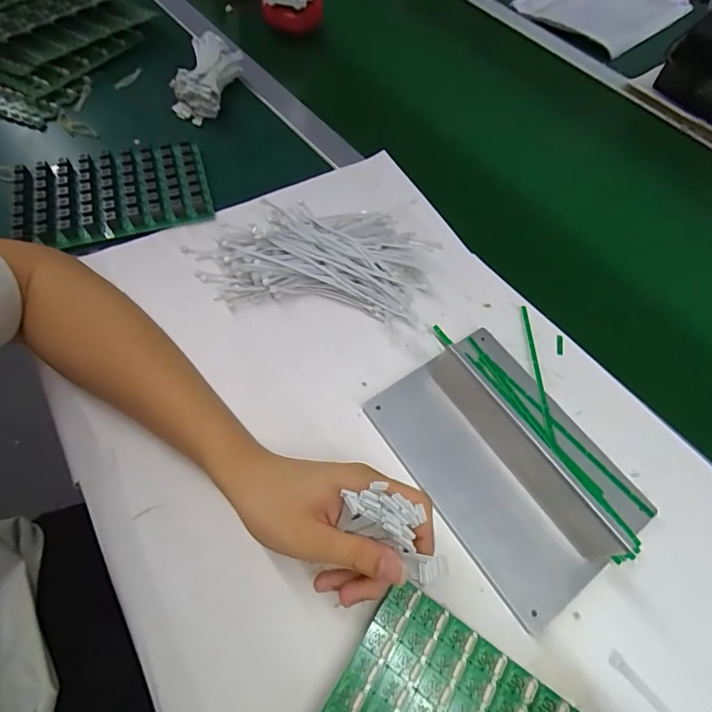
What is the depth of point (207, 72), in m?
0.485
